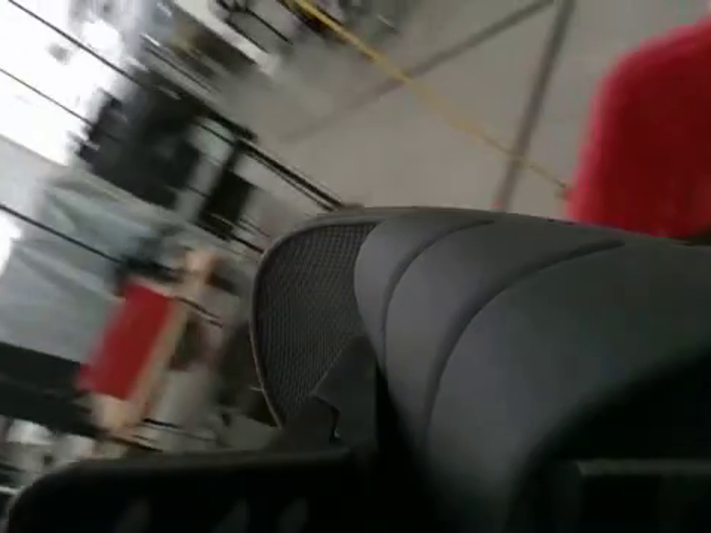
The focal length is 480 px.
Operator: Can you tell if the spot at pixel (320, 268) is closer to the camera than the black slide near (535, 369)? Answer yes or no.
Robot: No
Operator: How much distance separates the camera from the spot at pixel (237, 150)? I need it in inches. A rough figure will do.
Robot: 92 in
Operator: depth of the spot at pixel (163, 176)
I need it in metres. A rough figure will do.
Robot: 2.33 m
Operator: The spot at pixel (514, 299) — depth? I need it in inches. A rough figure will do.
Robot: 3 in
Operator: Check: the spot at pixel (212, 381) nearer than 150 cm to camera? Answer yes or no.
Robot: No
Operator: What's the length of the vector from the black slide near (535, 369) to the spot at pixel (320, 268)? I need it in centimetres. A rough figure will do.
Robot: 8 cm
